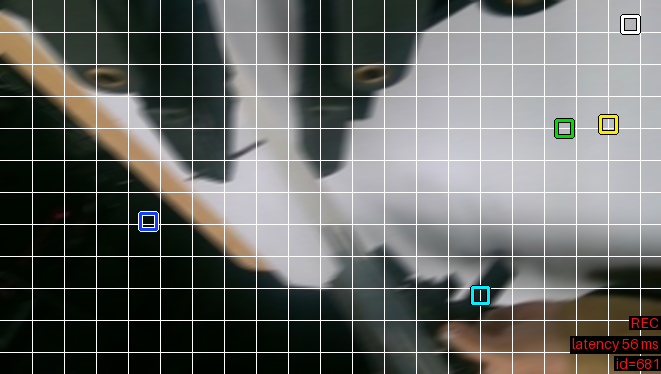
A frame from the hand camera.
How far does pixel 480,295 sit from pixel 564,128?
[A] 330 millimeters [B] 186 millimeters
[B]
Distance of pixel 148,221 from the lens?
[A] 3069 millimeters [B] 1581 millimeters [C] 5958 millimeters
[B]
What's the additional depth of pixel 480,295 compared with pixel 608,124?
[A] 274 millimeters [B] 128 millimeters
[B]
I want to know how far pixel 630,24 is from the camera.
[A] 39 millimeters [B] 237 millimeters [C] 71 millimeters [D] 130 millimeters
[B]
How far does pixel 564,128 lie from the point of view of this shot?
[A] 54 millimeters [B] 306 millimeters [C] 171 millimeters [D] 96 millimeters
[B]
